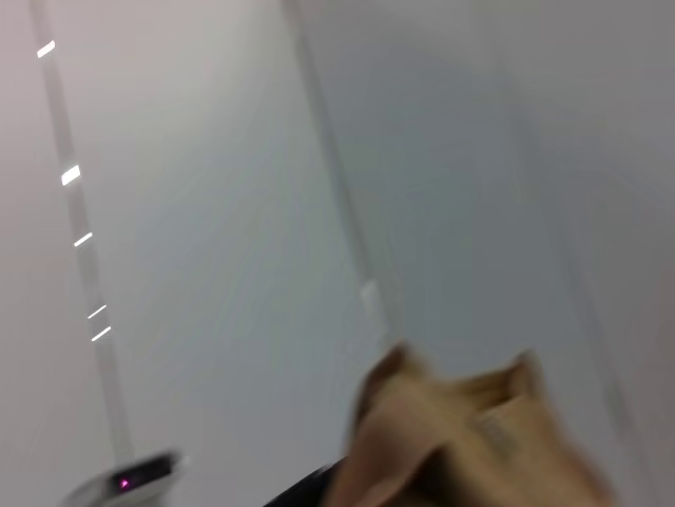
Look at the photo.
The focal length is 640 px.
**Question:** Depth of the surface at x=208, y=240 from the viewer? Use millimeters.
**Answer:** 956 millimeters

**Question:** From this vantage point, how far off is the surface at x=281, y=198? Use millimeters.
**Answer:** 1032 millimeters

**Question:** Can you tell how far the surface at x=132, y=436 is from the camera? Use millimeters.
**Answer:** 835 millimeters

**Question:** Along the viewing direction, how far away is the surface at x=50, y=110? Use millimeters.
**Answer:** 878 millimeters

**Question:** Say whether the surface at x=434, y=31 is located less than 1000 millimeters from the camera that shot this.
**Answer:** yes

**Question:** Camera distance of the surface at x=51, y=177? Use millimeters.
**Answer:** 867 millimeters

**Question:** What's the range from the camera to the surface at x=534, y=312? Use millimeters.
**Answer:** 719 millimeters

